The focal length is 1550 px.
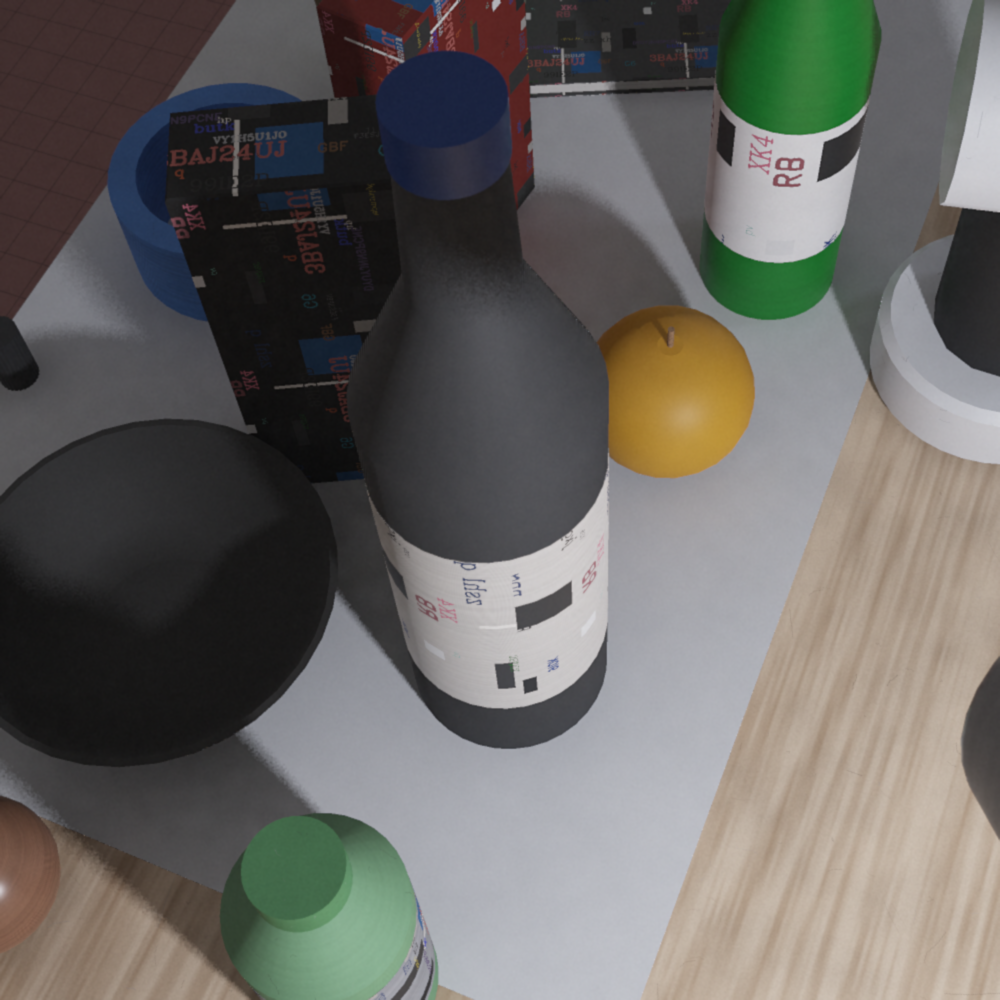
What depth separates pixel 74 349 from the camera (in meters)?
0.697

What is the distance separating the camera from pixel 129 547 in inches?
25.04

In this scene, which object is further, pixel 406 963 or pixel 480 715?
pixel 480 715

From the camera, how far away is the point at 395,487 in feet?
1.434

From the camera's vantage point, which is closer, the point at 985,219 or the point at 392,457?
the point at 392,457

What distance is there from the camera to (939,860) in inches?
21.99

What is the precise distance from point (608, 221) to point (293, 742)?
284 millimetres

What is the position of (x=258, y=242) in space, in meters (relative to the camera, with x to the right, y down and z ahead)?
(-0.081, -0.086, 0.519)

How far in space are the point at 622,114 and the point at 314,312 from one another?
262 mm

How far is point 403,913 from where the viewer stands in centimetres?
46.6

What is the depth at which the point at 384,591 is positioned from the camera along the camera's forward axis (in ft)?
2.053

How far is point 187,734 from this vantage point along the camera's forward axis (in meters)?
0.582

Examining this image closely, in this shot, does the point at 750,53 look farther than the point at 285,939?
Yes

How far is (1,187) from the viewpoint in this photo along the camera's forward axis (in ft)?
5.159

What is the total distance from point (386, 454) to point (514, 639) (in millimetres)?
102

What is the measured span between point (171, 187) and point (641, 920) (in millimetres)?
300

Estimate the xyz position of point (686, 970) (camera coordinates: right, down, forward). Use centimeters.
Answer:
(6.5, 16.5, 54.4)
